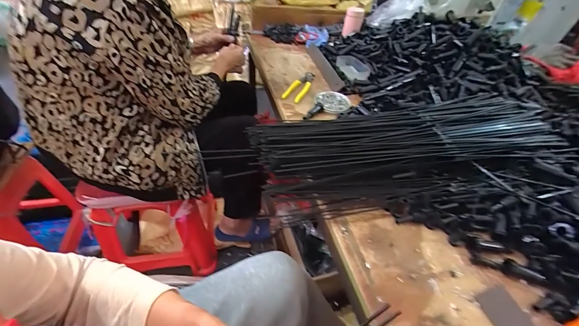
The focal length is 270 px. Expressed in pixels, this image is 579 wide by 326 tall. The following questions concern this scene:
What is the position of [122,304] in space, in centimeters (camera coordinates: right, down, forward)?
(-19.1, 16.2, 31.1)

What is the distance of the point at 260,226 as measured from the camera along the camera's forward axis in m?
1.07

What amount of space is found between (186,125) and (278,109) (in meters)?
0.24

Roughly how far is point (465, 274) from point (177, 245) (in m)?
1.03

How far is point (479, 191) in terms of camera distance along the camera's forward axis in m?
0.46

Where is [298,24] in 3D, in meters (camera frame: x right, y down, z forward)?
(0.035, -0.567, 1.116)

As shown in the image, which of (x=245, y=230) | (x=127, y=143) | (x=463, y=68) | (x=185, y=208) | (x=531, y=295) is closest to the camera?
(x=531, y=295)

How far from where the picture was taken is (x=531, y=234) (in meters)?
0.41

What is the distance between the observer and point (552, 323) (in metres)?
0.35

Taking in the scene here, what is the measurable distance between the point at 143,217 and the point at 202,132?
29.40 inches

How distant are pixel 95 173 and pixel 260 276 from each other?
510mm

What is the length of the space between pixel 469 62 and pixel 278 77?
20.53 inches

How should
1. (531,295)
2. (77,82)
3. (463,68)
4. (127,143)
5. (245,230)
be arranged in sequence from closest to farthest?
(531,295)
(77,82)
(127,143)
(463,68)
(245,230)

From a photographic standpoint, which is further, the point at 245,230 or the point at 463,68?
the point at 245,230

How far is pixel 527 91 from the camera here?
686 millimetres

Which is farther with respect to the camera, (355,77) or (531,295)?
(355,77)

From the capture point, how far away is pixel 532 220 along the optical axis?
43.0 centimetres

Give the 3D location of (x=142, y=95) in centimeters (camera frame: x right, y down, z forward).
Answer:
(-32.9, -15.2, 61.1)

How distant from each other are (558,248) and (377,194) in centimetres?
26.0

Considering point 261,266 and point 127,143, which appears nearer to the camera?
point 261,266

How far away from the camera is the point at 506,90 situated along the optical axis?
68.3cm

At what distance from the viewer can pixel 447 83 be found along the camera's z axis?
0.70 meters

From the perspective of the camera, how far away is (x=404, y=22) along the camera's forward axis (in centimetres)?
91.3
